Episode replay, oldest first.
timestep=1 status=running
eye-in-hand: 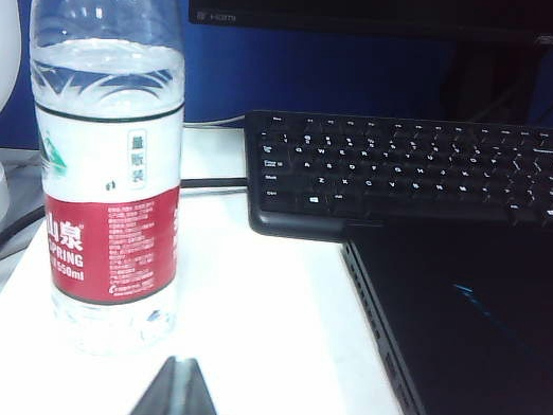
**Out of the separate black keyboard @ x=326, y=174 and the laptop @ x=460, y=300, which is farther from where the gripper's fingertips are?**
separate black keyboard

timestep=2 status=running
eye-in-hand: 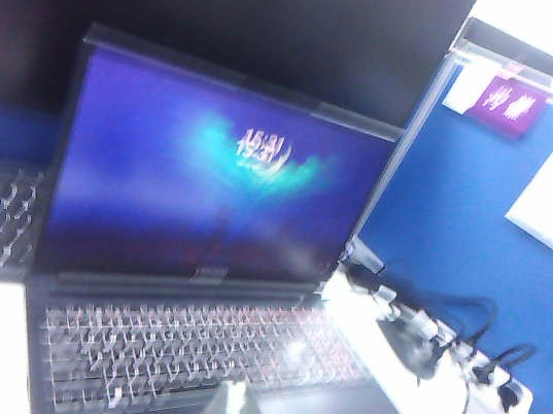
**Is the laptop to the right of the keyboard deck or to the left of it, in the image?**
right

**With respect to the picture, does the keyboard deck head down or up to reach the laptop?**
up

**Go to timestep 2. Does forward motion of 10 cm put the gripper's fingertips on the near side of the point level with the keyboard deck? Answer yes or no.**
yes

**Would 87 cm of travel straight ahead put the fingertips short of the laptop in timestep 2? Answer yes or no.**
no

